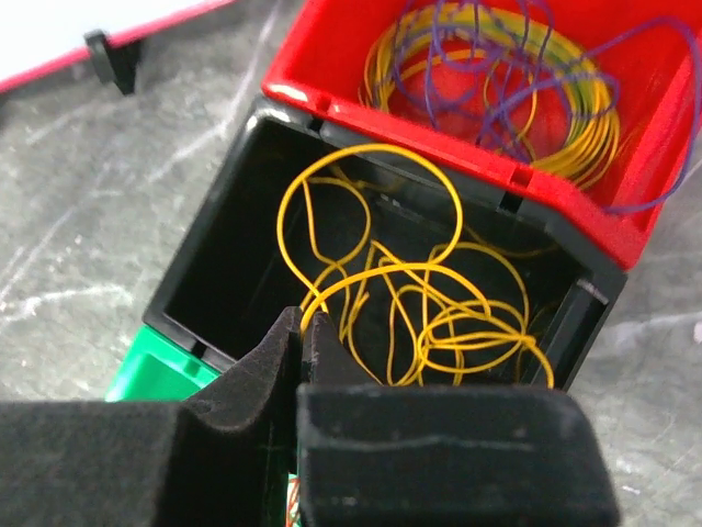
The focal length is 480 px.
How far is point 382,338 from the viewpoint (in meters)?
0.263

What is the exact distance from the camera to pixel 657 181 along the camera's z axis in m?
0.208

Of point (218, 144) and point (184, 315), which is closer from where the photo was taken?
point (184, 315)

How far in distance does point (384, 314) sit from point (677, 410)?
14.4 centimetres

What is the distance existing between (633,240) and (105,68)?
32.1 cm

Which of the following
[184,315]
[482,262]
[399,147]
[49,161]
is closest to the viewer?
[399,147]

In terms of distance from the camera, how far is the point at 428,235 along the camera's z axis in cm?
26.2

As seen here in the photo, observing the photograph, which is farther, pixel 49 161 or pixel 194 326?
pixel 49 161

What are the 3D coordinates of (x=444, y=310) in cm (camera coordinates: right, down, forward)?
(4.6, 2.3, 23.9)

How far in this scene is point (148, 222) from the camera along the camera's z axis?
1.048 feet

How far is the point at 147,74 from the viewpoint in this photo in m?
0.339

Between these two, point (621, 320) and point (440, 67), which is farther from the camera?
point (440, 67)

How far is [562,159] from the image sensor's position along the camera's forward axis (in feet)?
0.776

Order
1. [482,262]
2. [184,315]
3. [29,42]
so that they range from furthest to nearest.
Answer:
[29,42] > [482,262] > [184,315]

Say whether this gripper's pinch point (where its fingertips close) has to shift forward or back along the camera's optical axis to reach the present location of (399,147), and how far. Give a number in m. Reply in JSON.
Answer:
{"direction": "forward", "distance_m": 0.050}

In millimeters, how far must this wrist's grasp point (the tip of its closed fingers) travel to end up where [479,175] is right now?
90

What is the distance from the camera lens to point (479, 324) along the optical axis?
0.250 meters

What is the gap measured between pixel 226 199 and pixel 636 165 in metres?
0.179

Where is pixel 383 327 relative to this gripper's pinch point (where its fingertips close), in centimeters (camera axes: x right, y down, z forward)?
(3.1, 1.7, 11.5)

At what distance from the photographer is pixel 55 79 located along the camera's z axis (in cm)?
36.3

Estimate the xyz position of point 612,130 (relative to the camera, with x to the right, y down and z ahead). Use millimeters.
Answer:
(129, -66, 240)

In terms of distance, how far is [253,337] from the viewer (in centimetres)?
28.5

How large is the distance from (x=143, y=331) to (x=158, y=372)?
2.1cm

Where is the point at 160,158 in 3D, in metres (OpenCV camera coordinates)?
(-0.133, -0.073, 0.325)

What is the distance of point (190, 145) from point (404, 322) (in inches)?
7.41

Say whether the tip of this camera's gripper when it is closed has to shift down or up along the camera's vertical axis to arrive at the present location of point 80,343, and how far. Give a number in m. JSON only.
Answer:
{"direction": "down", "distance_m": 0.037}

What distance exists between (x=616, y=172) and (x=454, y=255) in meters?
0.084
